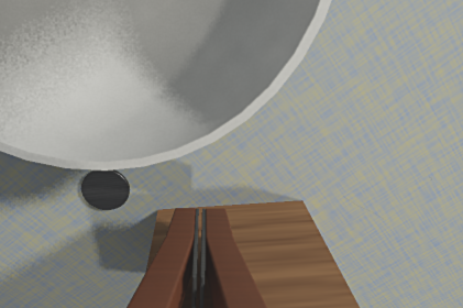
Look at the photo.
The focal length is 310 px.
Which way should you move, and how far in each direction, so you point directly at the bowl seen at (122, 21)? left by 3.1cm, up by 8.1cm
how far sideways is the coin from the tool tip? left by 4.8cm
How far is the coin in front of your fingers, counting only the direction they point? roughly 2.6cm
